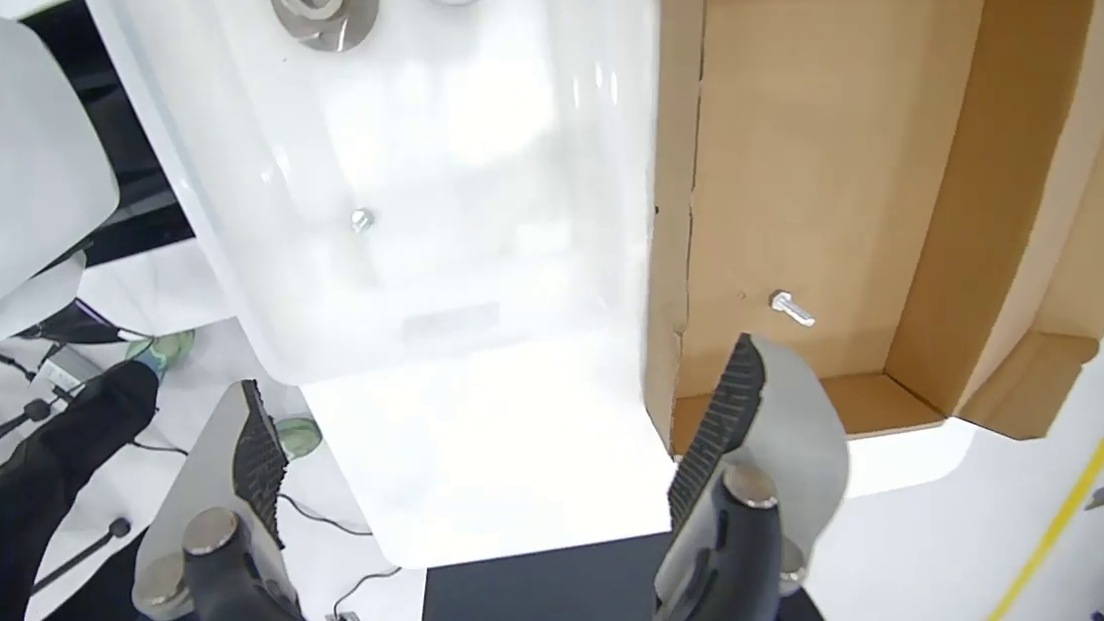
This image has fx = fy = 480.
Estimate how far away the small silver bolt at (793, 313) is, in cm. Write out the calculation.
Real span ≈ 3.4 cm
Edges: (773, 293), (807, 327)
Span in pixels = √((807 − 773)² + (327 − 293)²) = 48 px
Depth = focal length × real span ÷ span in pixels = 480 × 3.4 ÷ 48 = 34.0 cm
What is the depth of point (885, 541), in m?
1.782
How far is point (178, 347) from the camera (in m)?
1.127
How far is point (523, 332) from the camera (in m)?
0.254
